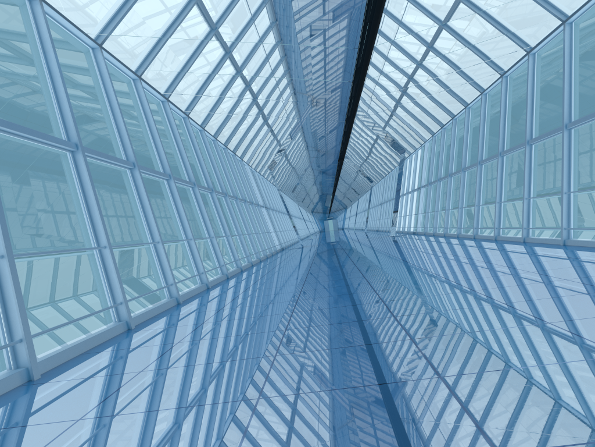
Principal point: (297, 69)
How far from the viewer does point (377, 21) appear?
7.44m

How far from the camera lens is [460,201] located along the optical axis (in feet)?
56.9

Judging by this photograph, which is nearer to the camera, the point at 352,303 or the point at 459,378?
the point at 459,378

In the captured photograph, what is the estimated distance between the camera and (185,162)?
40.3 feet

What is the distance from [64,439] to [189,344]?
2.04 meters

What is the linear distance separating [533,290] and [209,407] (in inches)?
147

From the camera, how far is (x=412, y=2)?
6.78 meters

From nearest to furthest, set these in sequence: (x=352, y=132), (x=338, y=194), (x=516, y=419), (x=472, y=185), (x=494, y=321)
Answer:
(x=516, y=419) → (x=494, y=321) → (x=352, y=132) → (x=472, y=185) → (x=338, y=194)

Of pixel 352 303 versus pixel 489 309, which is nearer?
pixel 489 309

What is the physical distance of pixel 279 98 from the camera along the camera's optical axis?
38.6 ft

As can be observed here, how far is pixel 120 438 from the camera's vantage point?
239 cm

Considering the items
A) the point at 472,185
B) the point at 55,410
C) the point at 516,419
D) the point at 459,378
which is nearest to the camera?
the point at 516,419

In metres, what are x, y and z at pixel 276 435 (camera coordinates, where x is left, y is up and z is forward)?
(0.09, -1.63, 2.20)

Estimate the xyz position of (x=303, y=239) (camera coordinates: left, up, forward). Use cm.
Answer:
(-54, -1494, 4341)

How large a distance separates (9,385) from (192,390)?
1597 millimetres

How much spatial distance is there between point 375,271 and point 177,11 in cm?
569

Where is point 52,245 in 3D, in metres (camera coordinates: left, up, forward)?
(16.15, -11.52, 32.37)

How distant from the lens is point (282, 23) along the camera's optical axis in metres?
7.31

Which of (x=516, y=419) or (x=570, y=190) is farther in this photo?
(x=570, y=190)

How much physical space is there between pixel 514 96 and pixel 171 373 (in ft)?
112

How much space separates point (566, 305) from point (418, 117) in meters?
12.9

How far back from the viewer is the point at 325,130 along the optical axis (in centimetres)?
1513

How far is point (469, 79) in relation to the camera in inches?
529
